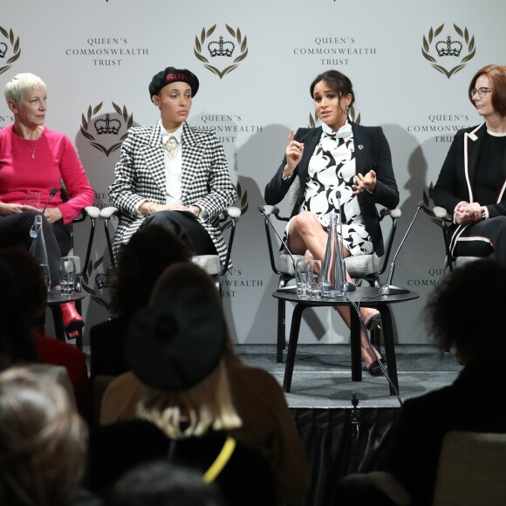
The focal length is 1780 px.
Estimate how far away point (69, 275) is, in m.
8.383
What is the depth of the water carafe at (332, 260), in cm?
789.5
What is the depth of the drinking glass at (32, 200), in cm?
961.7
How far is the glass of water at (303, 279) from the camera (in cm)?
792.2
